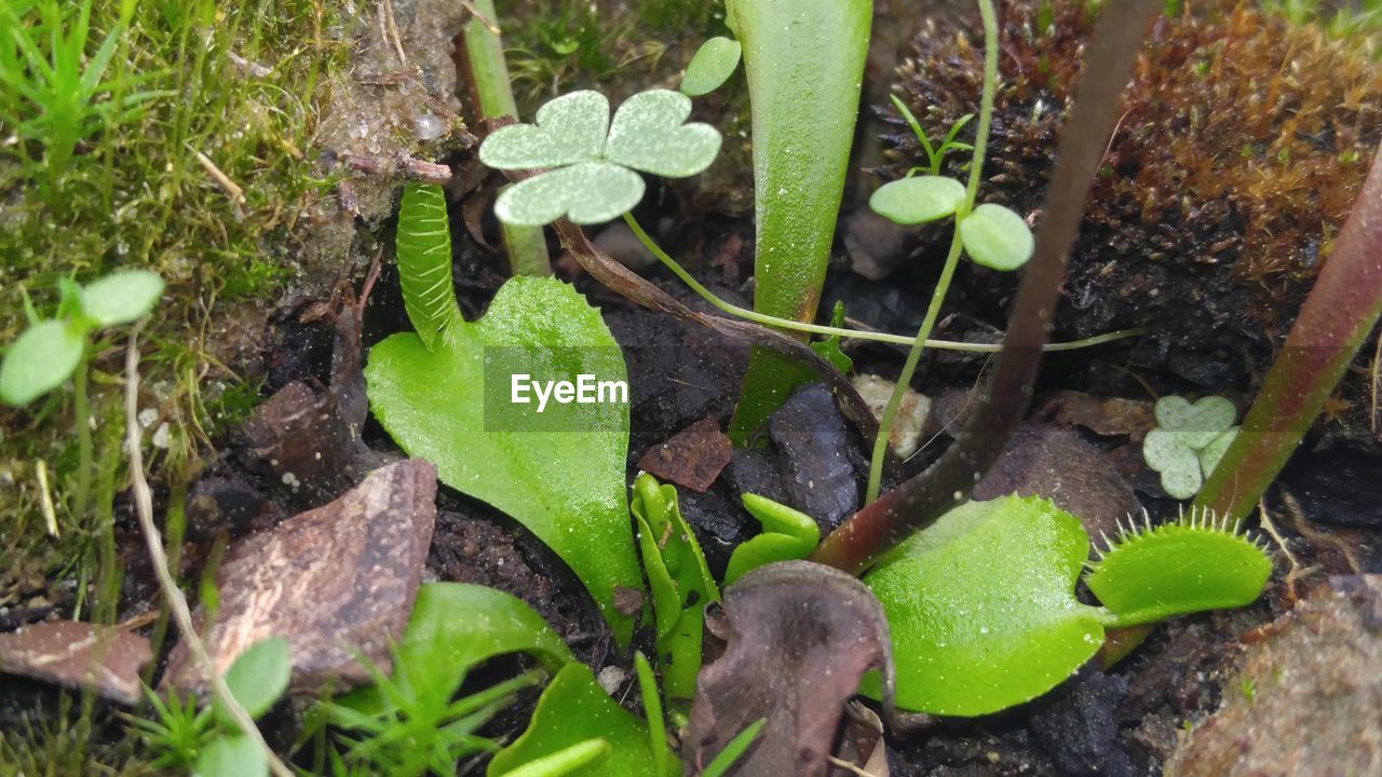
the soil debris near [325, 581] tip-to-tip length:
2.1 centimeters
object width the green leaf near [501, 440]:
1.7 centimeters
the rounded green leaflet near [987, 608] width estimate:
1.5 centimeters
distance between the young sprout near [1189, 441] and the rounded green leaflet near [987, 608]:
2.3 centimeters
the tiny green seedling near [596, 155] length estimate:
1.6 centimeters
